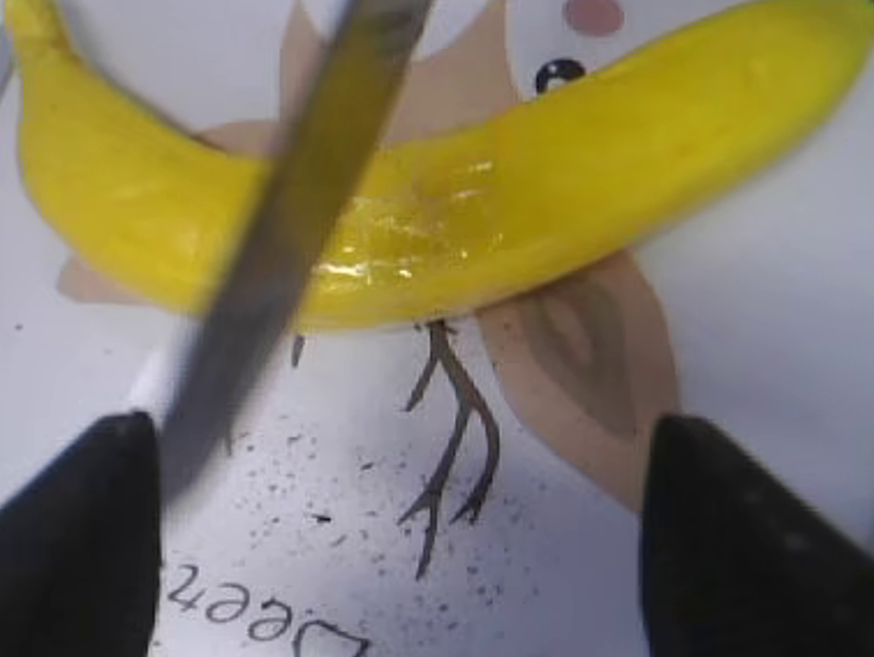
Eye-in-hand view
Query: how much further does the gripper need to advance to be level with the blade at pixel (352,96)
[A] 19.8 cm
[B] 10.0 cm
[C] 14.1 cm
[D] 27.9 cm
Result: C
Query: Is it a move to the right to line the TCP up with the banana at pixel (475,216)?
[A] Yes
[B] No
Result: A
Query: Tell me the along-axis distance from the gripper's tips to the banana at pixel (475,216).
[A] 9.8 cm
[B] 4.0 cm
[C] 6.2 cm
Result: A
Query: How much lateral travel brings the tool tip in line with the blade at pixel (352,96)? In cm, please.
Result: Left by 0.9 cm
